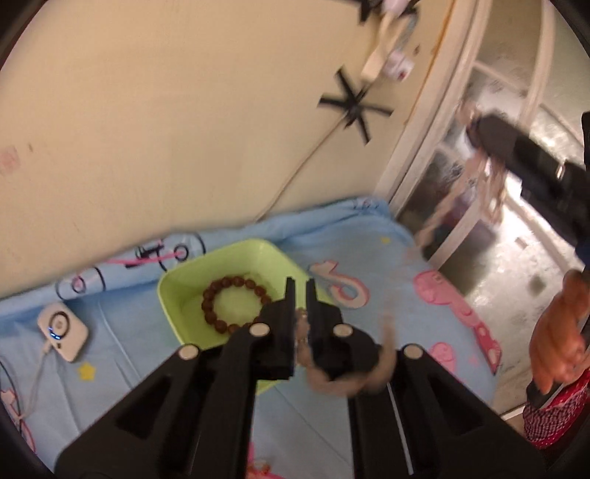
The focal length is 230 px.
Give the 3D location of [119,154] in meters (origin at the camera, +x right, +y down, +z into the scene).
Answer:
(-0.186, -0.084, 0.172)

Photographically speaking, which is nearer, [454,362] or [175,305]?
[175,305]

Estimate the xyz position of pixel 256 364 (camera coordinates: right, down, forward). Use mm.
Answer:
(-14, 44, 67)

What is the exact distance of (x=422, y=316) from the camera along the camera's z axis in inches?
14.03

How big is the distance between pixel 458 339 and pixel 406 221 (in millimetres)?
407

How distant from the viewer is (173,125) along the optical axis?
197 millimetres

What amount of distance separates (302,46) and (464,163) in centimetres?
50.6

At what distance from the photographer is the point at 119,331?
19.6 centimetres

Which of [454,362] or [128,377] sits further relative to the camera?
[454,362]

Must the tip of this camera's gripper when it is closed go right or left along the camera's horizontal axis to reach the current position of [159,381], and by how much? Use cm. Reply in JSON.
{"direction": "left", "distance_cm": 4.2}

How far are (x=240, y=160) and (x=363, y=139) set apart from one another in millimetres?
277

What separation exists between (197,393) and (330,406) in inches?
9.27

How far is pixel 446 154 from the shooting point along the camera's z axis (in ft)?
1.623

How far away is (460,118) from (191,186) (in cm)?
63.9

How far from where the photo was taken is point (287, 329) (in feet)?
0.267

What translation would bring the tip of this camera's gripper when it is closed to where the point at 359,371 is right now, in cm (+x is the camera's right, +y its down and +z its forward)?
(1.9, 0.6, -7.4)

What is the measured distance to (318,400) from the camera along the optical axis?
0.218 metres

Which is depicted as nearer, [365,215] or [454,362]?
[454,362]

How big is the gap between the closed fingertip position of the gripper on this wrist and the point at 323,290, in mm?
230

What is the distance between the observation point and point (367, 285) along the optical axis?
1.263 feet

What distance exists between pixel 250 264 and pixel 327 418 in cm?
23.6

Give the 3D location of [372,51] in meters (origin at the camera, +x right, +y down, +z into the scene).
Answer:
(0.124, -0.304, 0.271)

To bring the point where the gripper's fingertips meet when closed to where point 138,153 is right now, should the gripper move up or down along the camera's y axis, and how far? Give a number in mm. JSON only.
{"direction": "up", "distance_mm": 122}

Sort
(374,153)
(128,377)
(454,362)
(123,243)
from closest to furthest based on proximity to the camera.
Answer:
(128,377) < (123,243) < (454,362) < (374,153)

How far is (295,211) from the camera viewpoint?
42.2cm

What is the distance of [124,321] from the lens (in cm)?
20.9

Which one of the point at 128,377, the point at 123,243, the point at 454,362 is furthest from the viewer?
the point at 454,362
